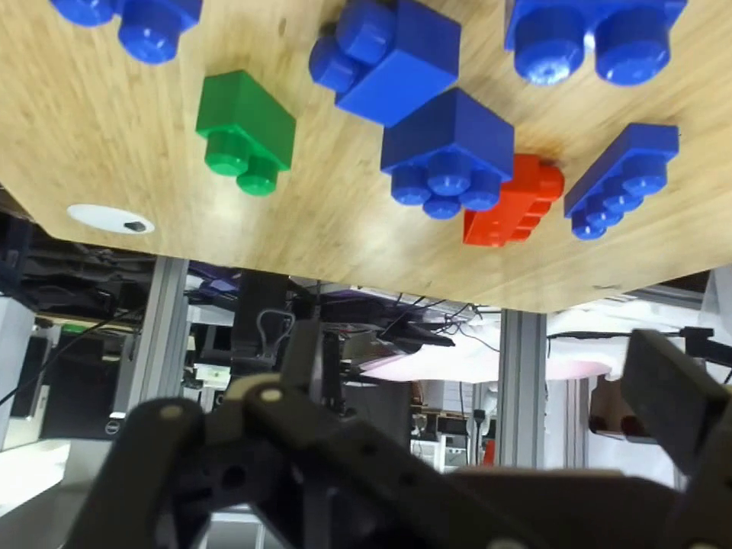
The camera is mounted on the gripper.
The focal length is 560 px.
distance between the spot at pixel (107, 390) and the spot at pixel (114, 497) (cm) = 268.5
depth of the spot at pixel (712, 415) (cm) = 12.2
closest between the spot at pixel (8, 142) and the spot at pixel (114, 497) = spot at pixel (114, 497)
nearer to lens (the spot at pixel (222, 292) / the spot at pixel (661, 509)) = spot at pixel (661, 509)
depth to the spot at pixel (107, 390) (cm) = 248.6
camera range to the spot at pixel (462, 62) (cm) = 30.5
